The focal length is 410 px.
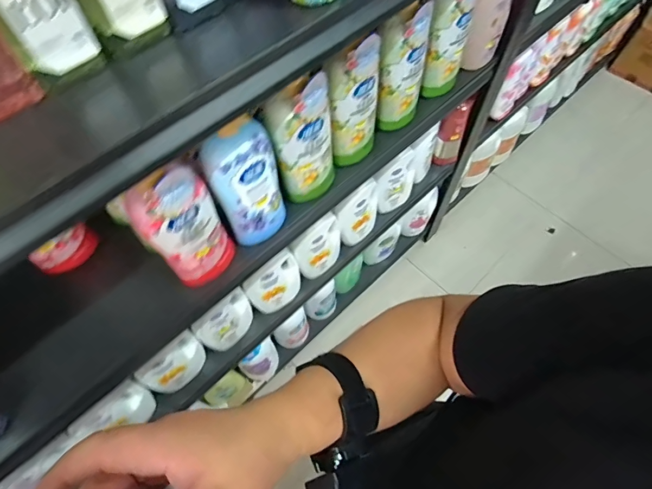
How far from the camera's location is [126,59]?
441 millimetres

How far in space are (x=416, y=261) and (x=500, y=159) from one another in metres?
0.545

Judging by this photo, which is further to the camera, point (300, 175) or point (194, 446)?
point (300, 175)

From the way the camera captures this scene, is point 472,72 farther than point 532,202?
No

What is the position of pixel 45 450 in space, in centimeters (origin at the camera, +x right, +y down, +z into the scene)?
(-50.5, 37.2, 74.6)

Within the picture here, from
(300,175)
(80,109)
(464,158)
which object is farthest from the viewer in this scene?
(464,158)

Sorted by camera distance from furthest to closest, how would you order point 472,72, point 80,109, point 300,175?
point 472,72 > point 300,175 > point 80,109

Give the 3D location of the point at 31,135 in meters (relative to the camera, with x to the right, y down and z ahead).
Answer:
(-0.313, -0.116, 0.440)

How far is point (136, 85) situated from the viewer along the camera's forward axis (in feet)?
1.521

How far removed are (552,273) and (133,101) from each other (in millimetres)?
1651

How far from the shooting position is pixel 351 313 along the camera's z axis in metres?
1.624

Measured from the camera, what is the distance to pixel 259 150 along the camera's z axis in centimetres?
57.1

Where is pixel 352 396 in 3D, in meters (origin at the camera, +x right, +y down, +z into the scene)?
(0.021, 0.117, 0.319)

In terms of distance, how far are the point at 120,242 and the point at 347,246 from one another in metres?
0.557

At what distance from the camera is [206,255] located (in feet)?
2.021

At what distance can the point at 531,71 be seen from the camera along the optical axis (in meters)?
1.279

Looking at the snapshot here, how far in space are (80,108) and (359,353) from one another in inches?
15.47

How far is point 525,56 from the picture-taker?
3.792 feet

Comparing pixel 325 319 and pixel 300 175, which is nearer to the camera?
pixel 300 175

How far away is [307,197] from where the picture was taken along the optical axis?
74.0 centimetres

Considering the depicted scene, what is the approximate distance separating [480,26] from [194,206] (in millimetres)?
645

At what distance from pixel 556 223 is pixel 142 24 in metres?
1.737

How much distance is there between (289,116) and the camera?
1.889 ft
